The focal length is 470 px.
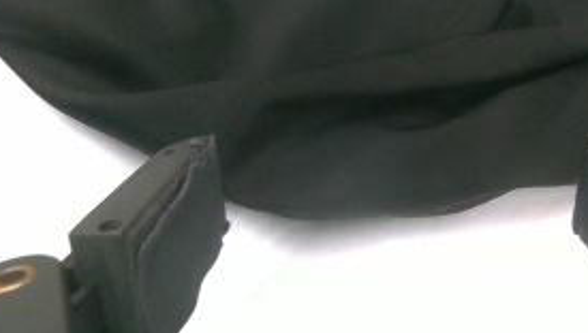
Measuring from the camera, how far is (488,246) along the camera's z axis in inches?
6.05

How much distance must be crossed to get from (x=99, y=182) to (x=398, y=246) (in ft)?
0.320

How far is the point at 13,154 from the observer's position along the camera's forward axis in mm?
164

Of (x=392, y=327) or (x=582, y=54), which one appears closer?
(x=392, y=327)

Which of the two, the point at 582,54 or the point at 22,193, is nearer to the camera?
the point at 22,193

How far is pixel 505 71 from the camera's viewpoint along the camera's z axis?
18.3 centimetres

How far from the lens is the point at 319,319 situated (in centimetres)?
14.3

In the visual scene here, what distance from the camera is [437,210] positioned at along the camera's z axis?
0.512 feet

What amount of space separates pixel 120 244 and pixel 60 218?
3.74 inches

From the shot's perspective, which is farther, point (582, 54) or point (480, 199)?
point (582, 54)

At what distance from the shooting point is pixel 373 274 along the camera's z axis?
0.489ft

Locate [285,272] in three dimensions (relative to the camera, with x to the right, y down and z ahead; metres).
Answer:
(-0.002, 0.033, 0.149)

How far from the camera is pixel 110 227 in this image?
0.071 m

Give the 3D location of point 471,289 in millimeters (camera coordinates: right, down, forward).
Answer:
(58, 40, 148)

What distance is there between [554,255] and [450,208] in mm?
40

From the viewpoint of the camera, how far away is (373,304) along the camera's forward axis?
146 millimetres

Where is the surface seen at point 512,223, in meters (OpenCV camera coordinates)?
(0.077, 0.020, 0.157)

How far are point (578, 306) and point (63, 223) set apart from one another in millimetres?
165

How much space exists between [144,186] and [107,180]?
83 millimetres

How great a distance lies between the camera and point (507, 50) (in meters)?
0.186
